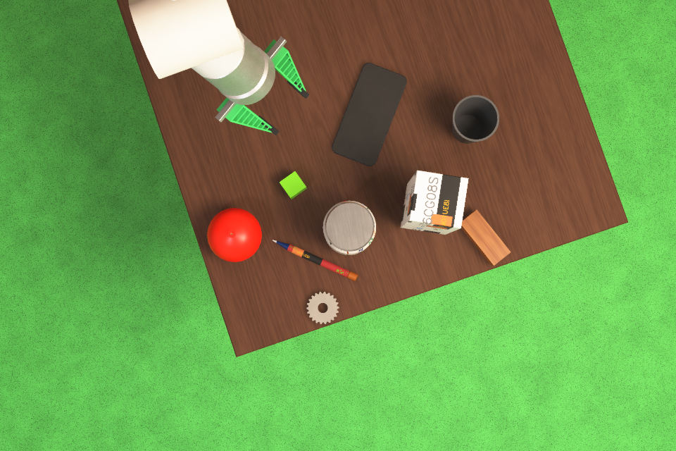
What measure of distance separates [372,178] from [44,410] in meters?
1.04

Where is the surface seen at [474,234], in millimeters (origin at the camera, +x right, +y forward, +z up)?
(211, 1526, -14)

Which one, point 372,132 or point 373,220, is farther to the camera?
point 372,132

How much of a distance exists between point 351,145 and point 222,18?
0.54 metres

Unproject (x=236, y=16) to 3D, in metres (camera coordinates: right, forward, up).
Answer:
(-0.161, 1.571, 0.333)

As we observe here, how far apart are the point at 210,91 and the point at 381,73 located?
10.69 inches

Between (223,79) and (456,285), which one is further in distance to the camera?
(456,285)

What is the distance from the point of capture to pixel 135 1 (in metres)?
1.05

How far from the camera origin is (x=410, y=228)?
1.53 m

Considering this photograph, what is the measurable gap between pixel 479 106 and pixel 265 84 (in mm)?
440

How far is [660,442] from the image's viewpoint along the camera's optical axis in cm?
216.1

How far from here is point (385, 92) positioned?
155.6 cm

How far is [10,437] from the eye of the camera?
7.095 ft

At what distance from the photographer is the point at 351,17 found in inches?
61.85

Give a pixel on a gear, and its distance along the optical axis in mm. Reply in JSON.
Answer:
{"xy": [315, 311], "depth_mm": 1536}

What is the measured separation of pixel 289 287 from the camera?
1548 mm

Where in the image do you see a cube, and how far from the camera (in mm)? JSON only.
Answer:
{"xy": [293, 184], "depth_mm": 1527}

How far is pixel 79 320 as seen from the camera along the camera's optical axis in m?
2.18

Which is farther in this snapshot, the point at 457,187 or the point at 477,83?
the point at 477,83
